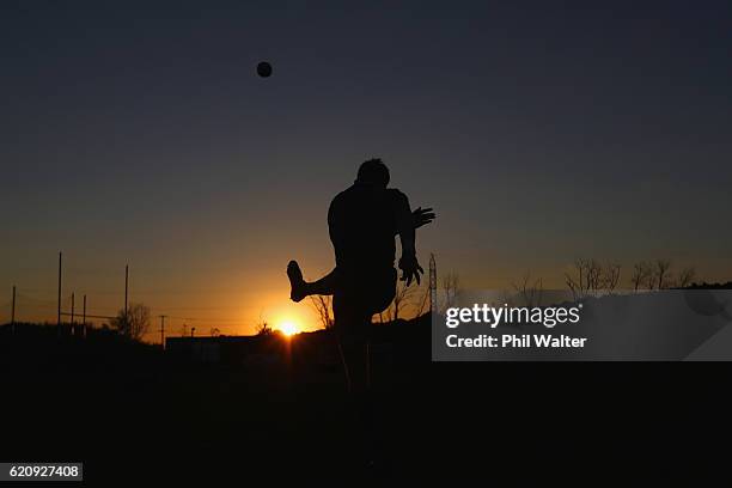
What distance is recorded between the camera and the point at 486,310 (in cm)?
4700

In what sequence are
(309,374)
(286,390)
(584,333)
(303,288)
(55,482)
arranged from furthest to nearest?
(584,333) > (309,374) > (286,390) > (303,288) > (55,482)

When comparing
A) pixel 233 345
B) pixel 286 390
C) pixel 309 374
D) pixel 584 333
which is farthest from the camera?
pixel 233 345

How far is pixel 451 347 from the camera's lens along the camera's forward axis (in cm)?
4816

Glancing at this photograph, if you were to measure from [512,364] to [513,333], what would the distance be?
2793cm

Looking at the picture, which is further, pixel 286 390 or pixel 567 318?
pixel 567 318

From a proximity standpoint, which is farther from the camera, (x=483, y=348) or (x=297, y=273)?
(x=483, y=348)

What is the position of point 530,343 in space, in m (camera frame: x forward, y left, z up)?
(45.81, -9.20, -5.59)

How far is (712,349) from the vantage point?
133 ft

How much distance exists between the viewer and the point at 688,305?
47.4 meters

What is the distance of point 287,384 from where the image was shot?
16.8 m

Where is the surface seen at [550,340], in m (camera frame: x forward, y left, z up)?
(47.41, -10.70, -5.57)

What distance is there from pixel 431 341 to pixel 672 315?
1445 cm

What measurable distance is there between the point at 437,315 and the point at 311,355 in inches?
656

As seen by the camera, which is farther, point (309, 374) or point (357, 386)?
point (309, 374)

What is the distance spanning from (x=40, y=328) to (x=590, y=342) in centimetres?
4270

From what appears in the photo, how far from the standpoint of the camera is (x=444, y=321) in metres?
50.7

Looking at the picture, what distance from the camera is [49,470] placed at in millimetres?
5031

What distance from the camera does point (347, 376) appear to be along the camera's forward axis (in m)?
5.43

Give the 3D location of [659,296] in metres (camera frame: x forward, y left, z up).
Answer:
(50.97, -18.27, -3.24)

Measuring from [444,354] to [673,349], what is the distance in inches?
560

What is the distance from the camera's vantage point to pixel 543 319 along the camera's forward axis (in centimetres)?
4775

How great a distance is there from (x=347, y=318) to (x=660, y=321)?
4652cm
